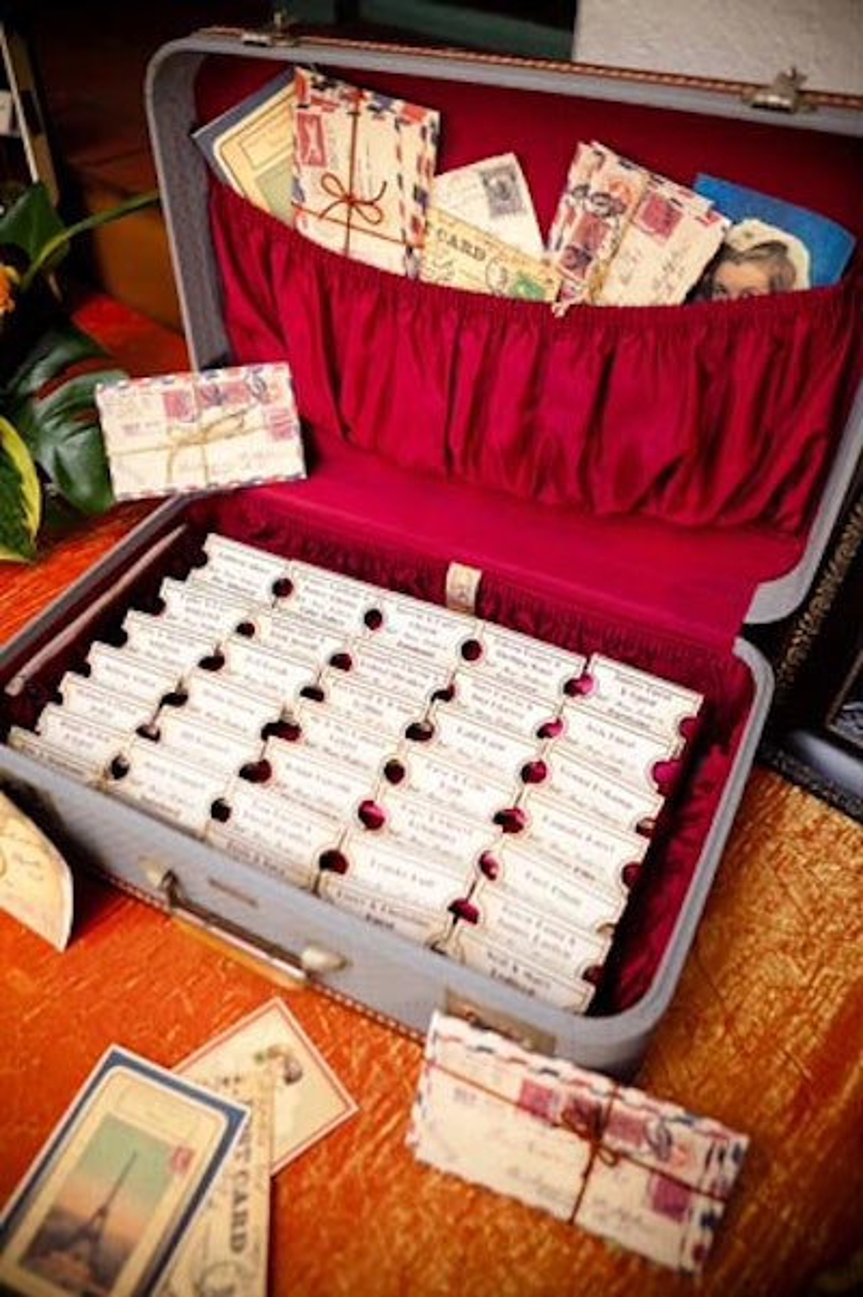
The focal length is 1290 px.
- the paper bundle with stamps at 572,1144 depth estimate (millimetres): 623
- the paper bundle with stamps at 572,1144 end-to-end length (millimetres): 159
